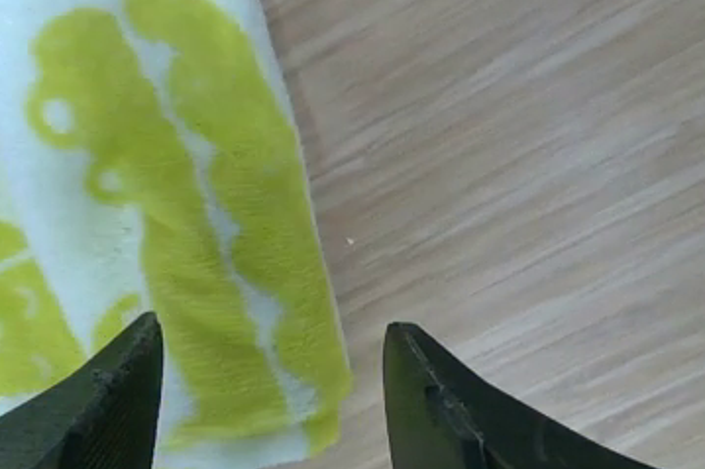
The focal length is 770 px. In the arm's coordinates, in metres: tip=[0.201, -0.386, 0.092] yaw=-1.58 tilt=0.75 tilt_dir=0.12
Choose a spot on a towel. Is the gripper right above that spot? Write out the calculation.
Towel: at (105, 156)
Where the gripper would land: (300, 300)
Error right in the image ≈ -0.044 m
Error up in the image ≈ 0.036 m
Image right, in the arm's axes = (cos(yaw), sin(yaw)) = (cos(-1.58), sin(-1.58)) = (-0.009, -1.000)
Image up, in the arm's axes = (-sin(yaw), cos(yaw)) = (1.000, -0.009)
Move = error right × image right + error up × image up = -0.044 × (-0.009, -1.000) + 0.036 × (1.000, -0.009) = (0.036, 0.044) m
Goal = tip + move = (0.201, -0.386) + (0.036, 0.044) = (0.237, -0.342) m
Length of the move = √(0.036² + 0.044²) = 0.057 m
Lined up (within 0.02 m)? 0.057 ≥ 0.02, so no
